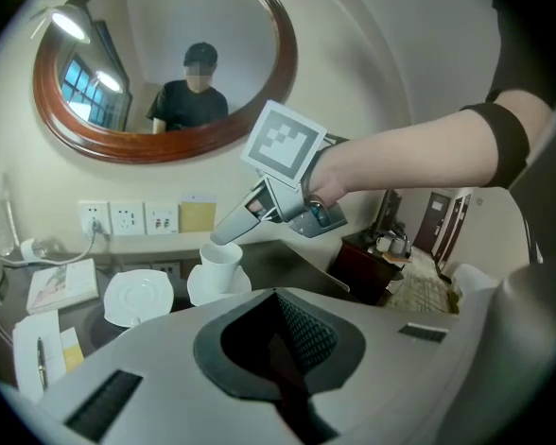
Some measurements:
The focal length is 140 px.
**Estimate depth: point (259, 137). Give it in meters. Just the number.**
0.122

**What's farther from the viewpoint: point (332, 262) or point (236, 105)?**
point (332, 262)

**Find which of point (329, 266) and point (299, 246) lies farther from the camera.**
point (329, 266)

**Is point (224, 208) more distant from the camera than 0.59m?**
nope

**Give an estimate of the distance between point (224, 208) and point (329, 266). Give it in meters. Just the number.**
1.066

